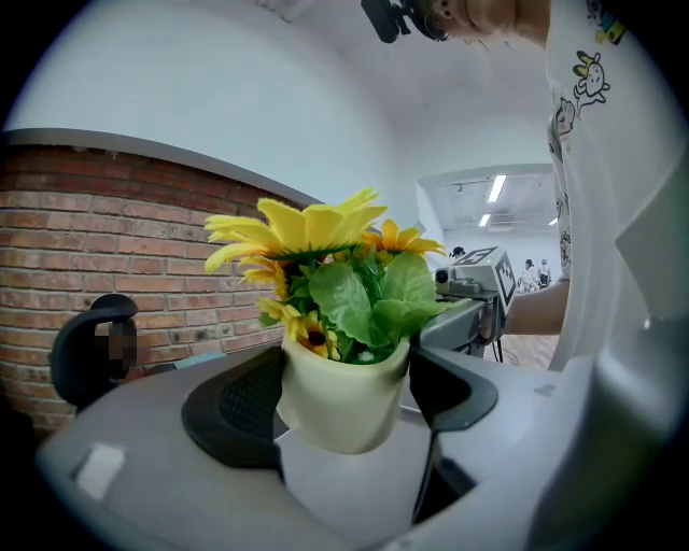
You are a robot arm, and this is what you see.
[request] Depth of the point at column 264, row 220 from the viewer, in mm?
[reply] Approx. 640 millimetres.
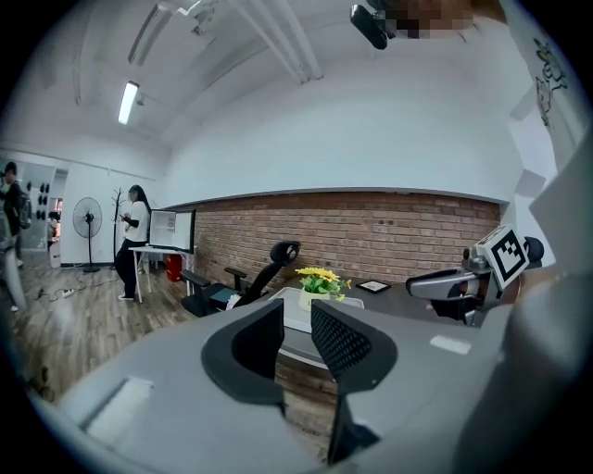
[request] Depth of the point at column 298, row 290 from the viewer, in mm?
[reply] Approx. 681 millimetres.
